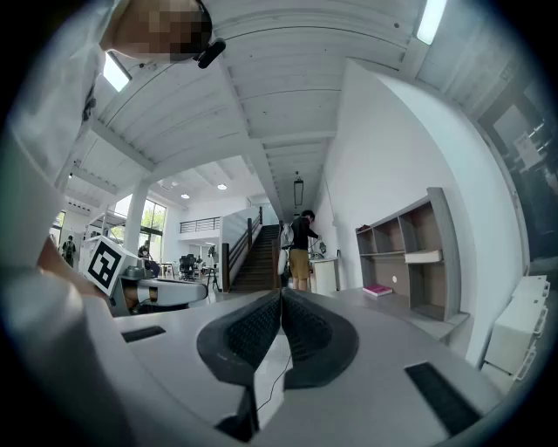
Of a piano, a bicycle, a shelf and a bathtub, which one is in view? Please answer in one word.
Shelf
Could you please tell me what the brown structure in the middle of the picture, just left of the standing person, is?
It is a staircase.
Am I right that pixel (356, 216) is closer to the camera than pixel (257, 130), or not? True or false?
true
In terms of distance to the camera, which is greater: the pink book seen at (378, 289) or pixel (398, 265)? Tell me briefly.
My answer is the pink book seen at (378, 289).
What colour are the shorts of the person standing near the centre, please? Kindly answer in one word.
Tan
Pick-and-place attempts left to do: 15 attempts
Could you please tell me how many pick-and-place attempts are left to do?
There are 15 attempts left to do.
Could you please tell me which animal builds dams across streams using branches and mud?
Beavers build dams across streams using branches and mud.
